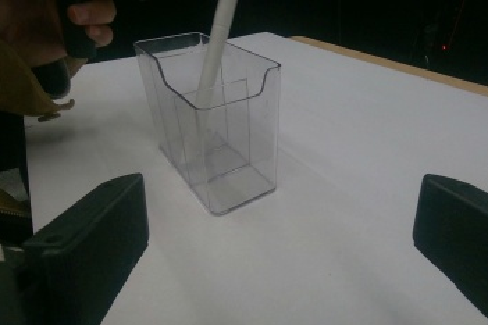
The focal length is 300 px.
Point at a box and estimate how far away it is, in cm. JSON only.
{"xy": [221, 118], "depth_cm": 18.1}
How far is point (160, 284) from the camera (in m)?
0.181
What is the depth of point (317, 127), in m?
0.336
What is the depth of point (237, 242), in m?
0.206
